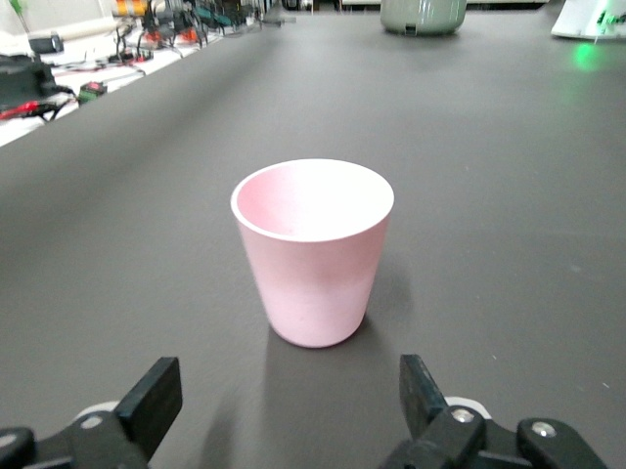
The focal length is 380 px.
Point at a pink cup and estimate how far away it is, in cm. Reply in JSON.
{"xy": [311, 217], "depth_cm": 22.1}
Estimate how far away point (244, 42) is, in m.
1.035
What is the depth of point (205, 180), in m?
0.370
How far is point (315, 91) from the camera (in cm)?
62.2
